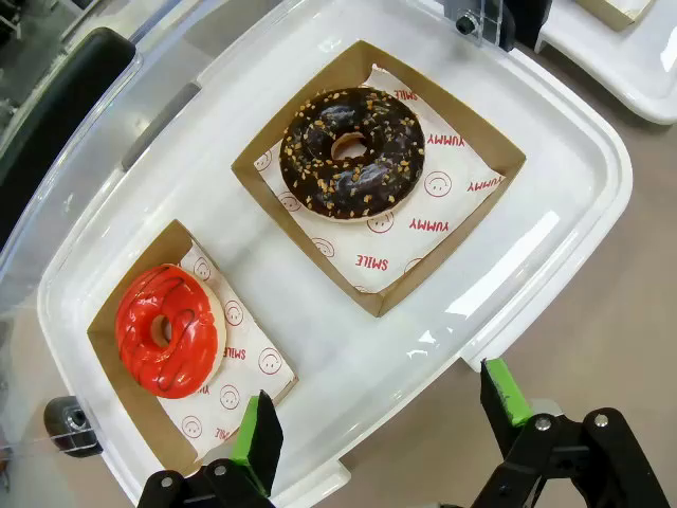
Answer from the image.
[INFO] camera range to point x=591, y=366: 0.217 meters
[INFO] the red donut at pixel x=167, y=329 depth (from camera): 0.257 meters
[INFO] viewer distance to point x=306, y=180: 0.235 meters
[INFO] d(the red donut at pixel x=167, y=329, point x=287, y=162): 0.145 meters
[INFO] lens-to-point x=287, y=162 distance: 0.240 meters
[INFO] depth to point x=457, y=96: 0.249 meters
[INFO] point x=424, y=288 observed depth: 0.234 meters
